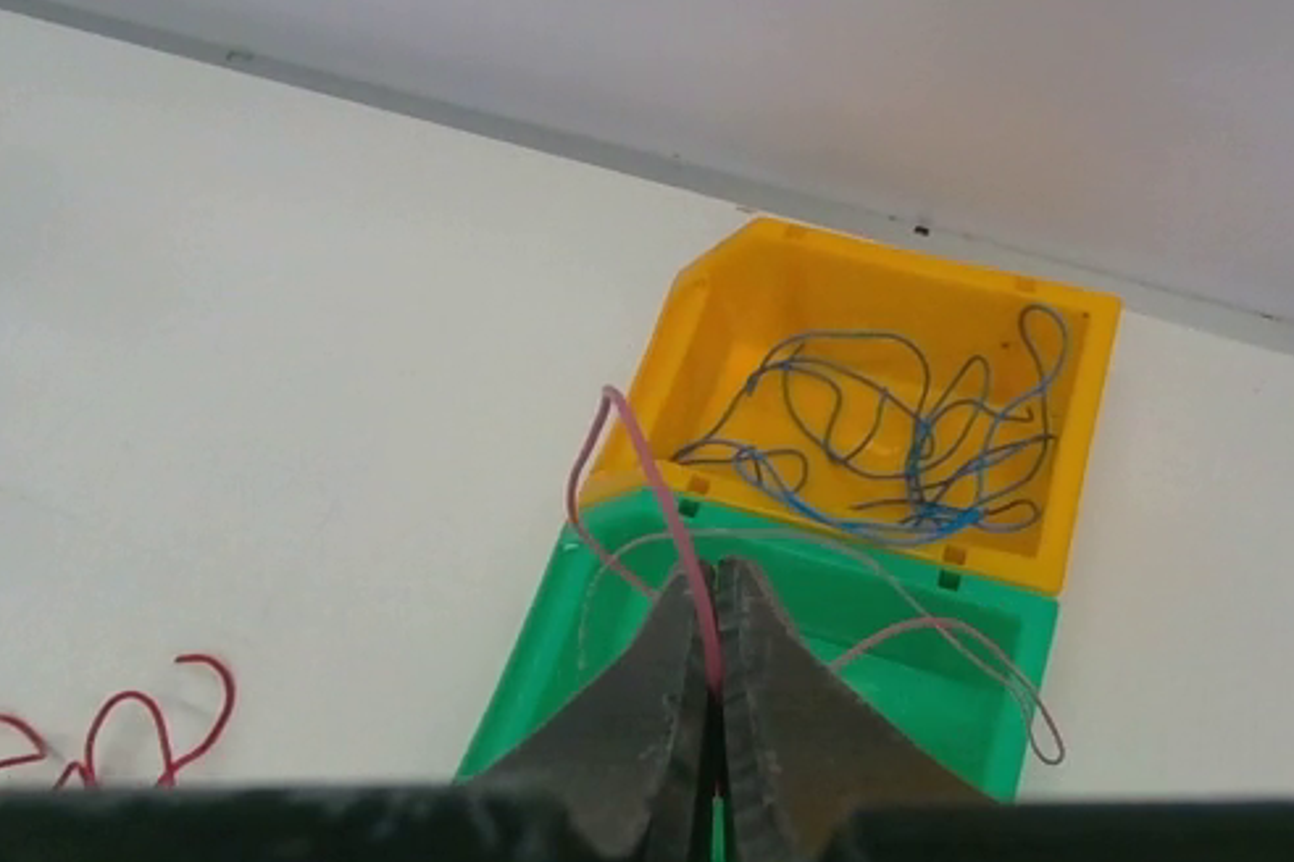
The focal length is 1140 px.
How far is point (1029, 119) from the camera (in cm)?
46.8
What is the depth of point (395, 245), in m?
0.553
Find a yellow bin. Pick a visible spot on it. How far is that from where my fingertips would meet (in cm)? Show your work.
Where the fingertips would meet: at (718, 585), depth ≈ 14.9 cm
Yellow bin: at (792, 279), depth ≈ 45.1 cm
Forward = object depth − fingertip depth = 45.1 − 14.9 = 30.2 cm
Right of the fingertips ≈ 2.7 cm
Down from the fingertips ≈ -8.5 cm
Distance = √(forward² + right² + down²) = √(30.2² + 2.7² + (-8.5)²) = 31.5 cm
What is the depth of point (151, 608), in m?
0.469
